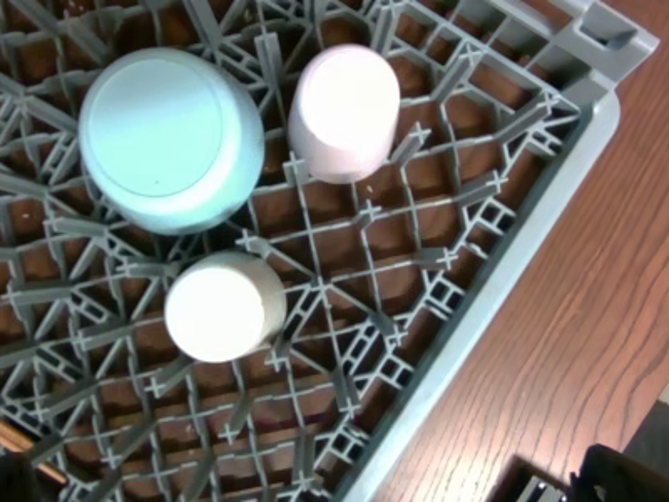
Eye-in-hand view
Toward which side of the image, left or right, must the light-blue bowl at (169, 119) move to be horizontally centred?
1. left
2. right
2.
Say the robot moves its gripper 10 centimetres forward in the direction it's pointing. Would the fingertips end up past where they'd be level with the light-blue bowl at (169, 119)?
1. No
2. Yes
1.
